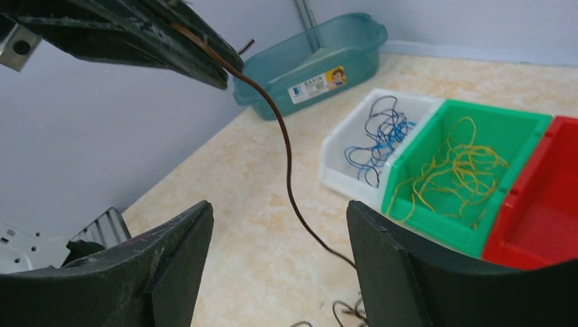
### If you covered the half of the photo that doesn't show the green plastic bin at (510, 131), which half would stay visible, left or right?
Right.

### Is the green plastic bin at (510, 131) neither left of the centre nor in the exact middle of the photo?
Yes.

### Turning the photo upside down by flipping it top to bottom, on which side would the red plastic bin at (532, 238) appear, left or right?
Right.

